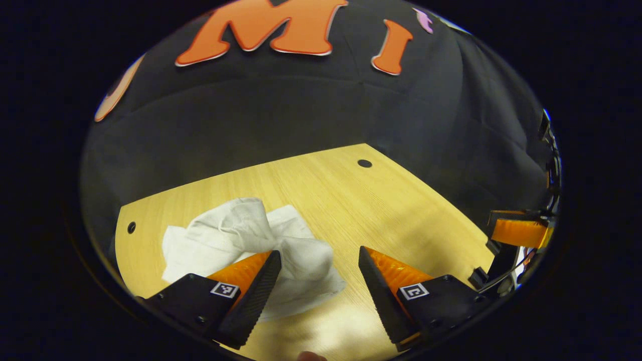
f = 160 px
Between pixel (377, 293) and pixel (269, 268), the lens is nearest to pixel (377, 293).
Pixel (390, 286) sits seven centimetres from the camera.
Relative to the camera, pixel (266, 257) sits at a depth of twelve centimetres.
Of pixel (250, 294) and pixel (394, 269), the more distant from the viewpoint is pixel (394, 269).
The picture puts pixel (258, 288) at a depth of eight centimetres.
